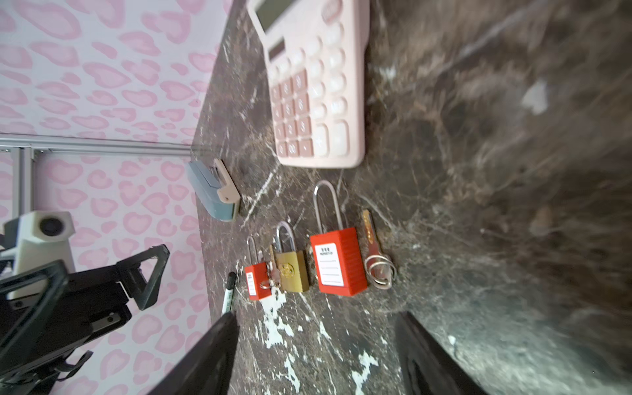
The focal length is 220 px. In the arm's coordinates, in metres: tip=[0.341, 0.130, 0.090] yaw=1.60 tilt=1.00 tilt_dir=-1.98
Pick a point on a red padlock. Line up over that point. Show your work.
Red padlock: at (334, 246)
Spot straight below the gripper: (413, 275)
Gap right in the picture ~ -0.052 m
Gap up in the picture ~ 0.010 m
Picture right, in the arm's axes = (cos(yaw), sin(yaw)) = (cos(1.60), sin(1.60)) = (-0.029, 1.000)
Picture up, in the arm's axes = (-sin(yaw), cos(yaw)) = (-1.000, -0.029)
Move = gap right * picture right + gap up * picture up = -0.052 * (-0.029, 1.000) + 0.010 * (-1.000, -0.029) = (-0.008, -0.052) m
Target = tip + move = (0.341, 0.130) + (-0.008, -0.052) = (0.333, 0.078) m
Distance to move = sqrt((-0.008)**2 + (-0.052)**2) = 0.053 m
Lined up before the move (within 0.02 m)? 0.053 >= 0.02, so no
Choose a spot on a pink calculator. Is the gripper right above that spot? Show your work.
Pink calculator: at (312, 33)
Spot straight below the gripper: (413, 275)
Gap right in the picture ~ -0.066 m
Gap up in the picture ~ 0.156 m
Picture right, in the arm's axes = (cos(yaw), sin(yaw)) = (cos(1.60), sin(1.60)) = (-0.029, 1.000)
Picture up, in the arm's axes = (-sin(yaw), cos(yaw)) = (-1.000, -0.029)
Move = gap right * picture right + gap up * picture up = -0.066 * (-0.029, 1.000) + 0.156 * (-1.000, -0.029) = (-0.154, -0.071) m
Target = tip + move = (0.341, 0.130) + (-0.154, -0.071) = (0.187, 0.059) m
Distance to move = sqrt((-0.154)**2 + (-0.071)**2) = 0.170 m
Lined up (within 0.02 m)? 0.170 >= 0.02, so no
